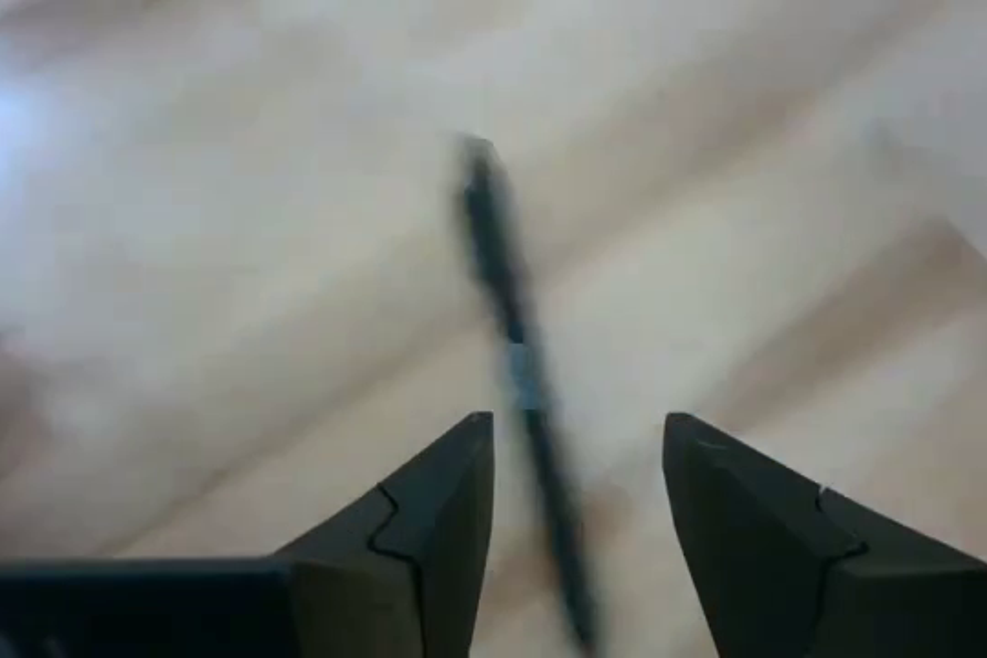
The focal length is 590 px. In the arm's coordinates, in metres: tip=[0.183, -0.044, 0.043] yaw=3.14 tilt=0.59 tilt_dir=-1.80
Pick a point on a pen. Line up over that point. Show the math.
Pen: at (520, 366)
Where the gripper would land: (538, 447)
Error right in the picture ~ -0.005 m
Error up in the picture ~ 0.022 m
Picture right, in the arm's axes = (cos(yaw), sin(yaw)) = (cos(3.14), sin(3.14)) = (-1.000, 0.002)
Picture up, in the arm's axes = (-sin(yaw), cos(yaw)) = (-0.002, -1.000)
Move = error right * picture right + error up * picture up = -0.005 * (-1.000, 0.002) + 0.022 * (-0.002, -1.000) = (0.005, -0.022) m
Target = tip + move = (0.183, -0.044) + (0.005, -0.022) = (0.188, -0.066) m
Length of the move = sqrt(0.005**2 + (-0.022)**2) = 0.023 m
Lined up already (within 0.02 m)? 0.023 >= 0.02, so no
